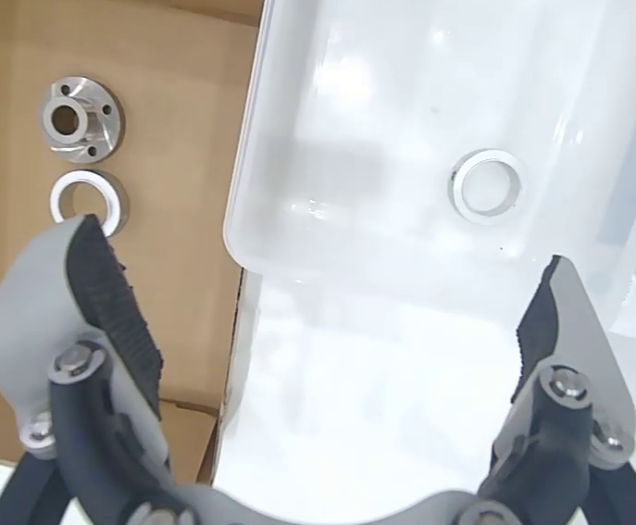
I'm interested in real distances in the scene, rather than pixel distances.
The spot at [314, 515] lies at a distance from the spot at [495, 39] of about 390 mm.
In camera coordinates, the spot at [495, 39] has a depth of 267 mm.
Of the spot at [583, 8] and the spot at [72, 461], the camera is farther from the spot at [583, 8].
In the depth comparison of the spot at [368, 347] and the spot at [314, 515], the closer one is the spot at [368, 347].
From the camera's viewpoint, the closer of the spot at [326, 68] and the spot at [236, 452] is the spot at [326, 68].
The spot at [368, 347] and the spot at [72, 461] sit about 274 mm from each other.
